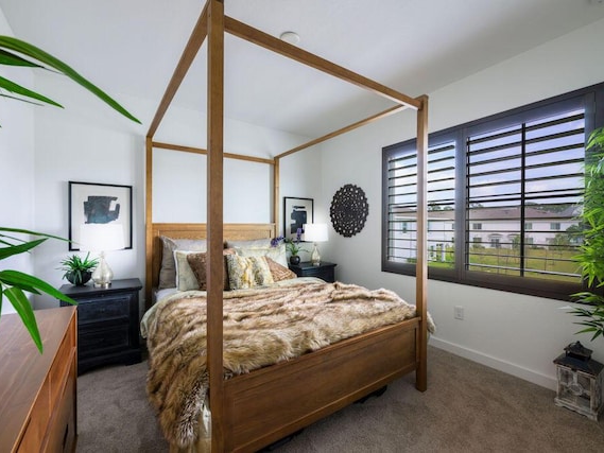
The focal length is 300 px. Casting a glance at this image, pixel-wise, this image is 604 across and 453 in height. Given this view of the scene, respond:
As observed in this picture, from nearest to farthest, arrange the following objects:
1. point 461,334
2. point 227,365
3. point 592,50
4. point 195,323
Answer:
point 227,365
point 195,323
point 592,50
point 461,334

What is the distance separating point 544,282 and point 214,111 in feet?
9.20

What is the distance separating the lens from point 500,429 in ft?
6.36

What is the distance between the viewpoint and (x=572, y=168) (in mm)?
2335

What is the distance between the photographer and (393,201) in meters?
3.72

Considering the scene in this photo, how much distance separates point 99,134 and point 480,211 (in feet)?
12.7

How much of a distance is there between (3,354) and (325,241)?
12.0 feet

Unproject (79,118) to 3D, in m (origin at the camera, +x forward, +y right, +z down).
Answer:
(2.94, -2.21, -1.07)

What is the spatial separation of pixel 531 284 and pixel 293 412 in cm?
224

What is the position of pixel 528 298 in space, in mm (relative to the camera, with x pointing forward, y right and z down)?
(2554, 1913, 612)

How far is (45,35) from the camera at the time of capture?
2258 mm

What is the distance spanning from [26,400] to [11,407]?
40 millimetres

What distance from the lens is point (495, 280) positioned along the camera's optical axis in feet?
9.08

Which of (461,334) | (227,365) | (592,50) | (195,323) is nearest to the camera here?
(227,365)

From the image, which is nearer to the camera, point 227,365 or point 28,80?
point 227,365

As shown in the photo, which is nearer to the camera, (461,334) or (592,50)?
(592,50)

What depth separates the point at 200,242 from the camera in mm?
3284

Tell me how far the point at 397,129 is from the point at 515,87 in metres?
1.22

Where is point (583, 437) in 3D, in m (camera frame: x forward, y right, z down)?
(1.87, 1.74, 1.31)

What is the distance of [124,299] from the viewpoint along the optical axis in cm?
270

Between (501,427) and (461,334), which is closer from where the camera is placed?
(501,427)

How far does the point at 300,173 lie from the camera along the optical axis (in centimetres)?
455

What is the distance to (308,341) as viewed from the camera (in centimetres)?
171
